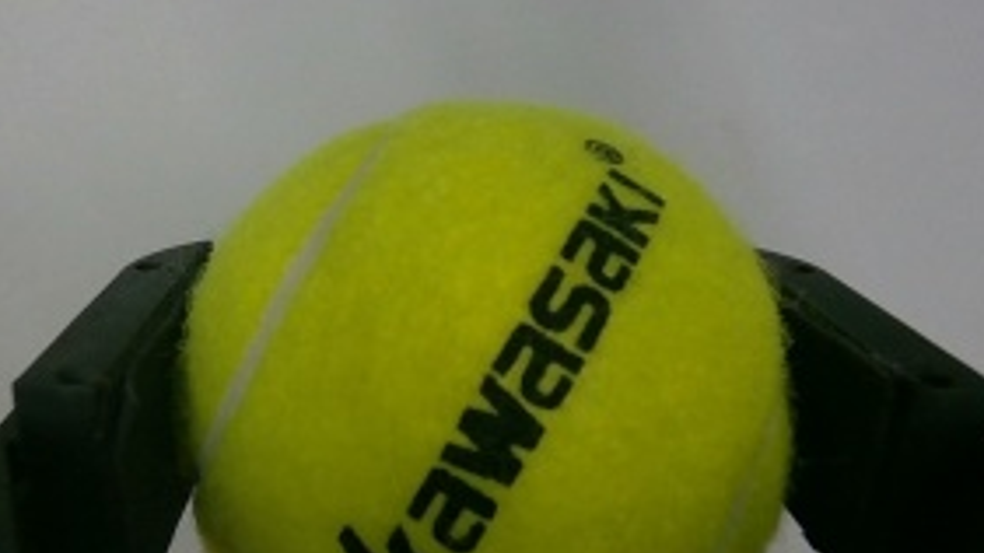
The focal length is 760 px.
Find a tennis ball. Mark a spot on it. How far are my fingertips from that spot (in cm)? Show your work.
Where the fingertips would meet: at (461, 292), depth ≈ 11.2 cm
Tennis ball: at (488, 428), depth ≈ 6.3 cm
Forward = object depth − fingertip depth = 6.3 − 11.2 = -4.9 cm
Right of the fingertips ≈ -0.2 cm
Down from the fingertips ≈ 0.8 cm
Straight-line distance = √(forward² + right² + down²) = √((-4.9)² + (-0.2)² + 0.8²) = 5.0 cm
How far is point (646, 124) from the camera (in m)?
0.20
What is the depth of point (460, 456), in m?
0.06
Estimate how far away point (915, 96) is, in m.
0.22
